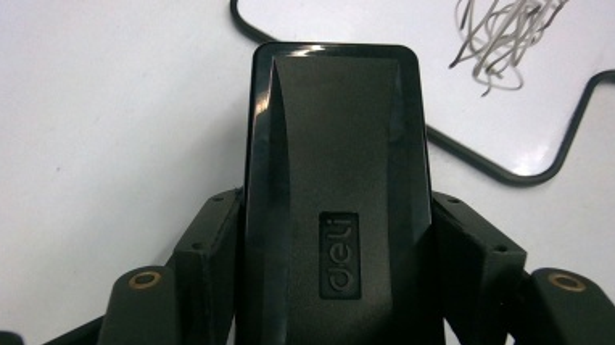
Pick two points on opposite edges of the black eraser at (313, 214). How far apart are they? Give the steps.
Physical span ≈ 4.2 cm
Edges: (247, 214), (430, 214)
Span in the image = 430 − 247 = 183 px
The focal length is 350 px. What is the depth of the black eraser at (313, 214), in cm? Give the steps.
Distance = focal length × physical span / span in the image = 350 × 4.2 / 183 = 8.0 cm
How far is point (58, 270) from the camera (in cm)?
12.2
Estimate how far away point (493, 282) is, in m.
0.064
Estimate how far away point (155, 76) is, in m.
0.152
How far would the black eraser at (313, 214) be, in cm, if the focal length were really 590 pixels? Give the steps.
Distance = focal length × physical span / span in the image = 590 × 4.2 / 183 = 13.5 cm
